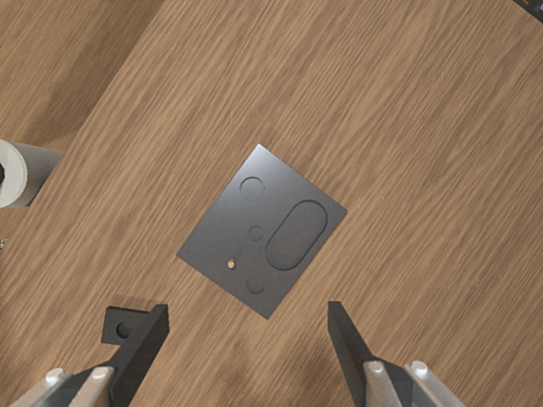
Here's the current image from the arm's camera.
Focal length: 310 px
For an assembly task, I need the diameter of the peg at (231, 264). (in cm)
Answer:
Roughly 0.8 cm
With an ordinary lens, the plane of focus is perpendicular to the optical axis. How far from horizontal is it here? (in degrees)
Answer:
Roughly 4 deg
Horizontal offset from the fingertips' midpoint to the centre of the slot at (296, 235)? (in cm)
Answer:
Roughly 6.2 cm
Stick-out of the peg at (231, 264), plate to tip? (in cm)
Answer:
Roughly 1.6 cm
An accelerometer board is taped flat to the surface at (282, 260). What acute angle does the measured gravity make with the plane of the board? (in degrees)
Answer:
Roughly 90 deg
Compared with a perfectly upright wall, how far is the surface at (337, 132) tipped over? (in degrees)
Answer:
Roughly 90 deg
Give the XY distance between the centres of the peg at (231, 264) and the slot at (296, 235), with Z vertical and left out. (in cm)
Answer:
Roughly 9.5 cm
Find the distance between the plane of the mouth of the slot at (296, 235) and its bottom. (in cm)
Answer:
Roughly 0.9 cm
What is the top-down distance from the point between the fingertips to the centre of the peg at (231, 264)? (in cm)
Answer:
Roughly 4.2 cm
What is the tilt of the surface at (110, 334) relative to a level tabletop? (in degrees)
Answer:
Roughly 0 deg
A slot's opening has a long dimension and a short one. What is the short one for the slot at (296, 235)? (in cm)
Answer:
Roughly 5.4 cm
